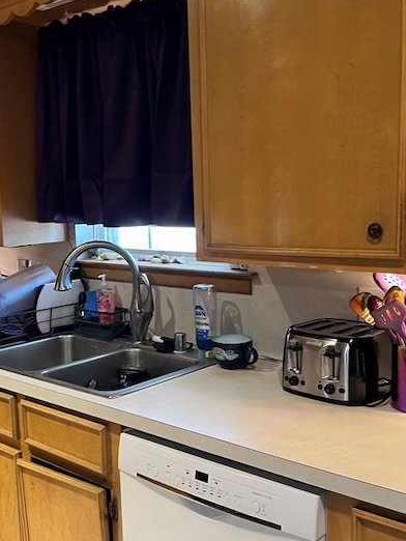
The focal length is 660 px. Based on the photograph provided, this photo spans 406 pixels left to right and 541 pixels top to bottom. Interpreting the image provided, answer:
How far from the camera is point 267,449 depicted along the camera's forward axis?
1435 mm

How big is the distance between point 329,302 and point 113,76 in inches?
44.7

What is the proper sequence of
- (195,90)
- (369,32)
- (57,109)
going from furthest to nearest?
(57,109) > (195,90) > (369,32)

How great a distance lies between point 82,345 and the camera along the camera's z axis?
2.52m

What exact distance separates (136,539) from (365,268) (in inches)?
35.8

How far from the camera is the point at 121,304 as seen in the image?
8.64ft

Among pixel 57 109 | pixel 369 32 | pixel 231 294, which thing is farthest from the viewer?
pixel 57 109

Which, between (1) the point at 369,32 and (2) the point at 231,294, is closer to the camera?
(1) the point at 369,32

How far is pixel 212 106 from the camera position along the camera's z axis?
184cm

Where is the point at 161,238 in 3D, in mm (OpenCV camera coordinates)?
(-168, -125, 2643)

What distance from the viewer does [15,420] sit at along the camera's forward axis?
2067 mm

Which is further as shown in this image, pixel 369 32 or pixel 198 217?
pixel 198 217

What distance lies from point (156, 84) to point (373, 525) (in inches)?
62.5

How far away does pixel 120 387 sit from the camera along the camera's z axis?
227 cm

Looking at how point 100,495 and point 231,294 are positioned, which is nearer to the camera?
point 100,495

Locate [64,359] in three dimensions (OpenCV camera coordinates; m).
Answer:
(-0.53, 0.34, 2.54)

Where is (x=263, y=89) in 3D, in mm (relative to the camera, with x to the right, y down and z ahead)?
(157, -469, 1730)

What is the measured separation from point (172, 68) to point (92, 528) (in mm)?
1472

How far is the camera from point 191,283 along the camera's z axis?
238 centimetres

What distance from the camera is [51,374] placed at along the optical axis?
2126 mm

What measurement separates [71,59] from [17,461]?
59.2 inches

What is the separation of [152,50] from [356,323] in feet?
3.85

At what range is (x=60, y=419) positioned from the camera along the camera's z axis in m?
1.90
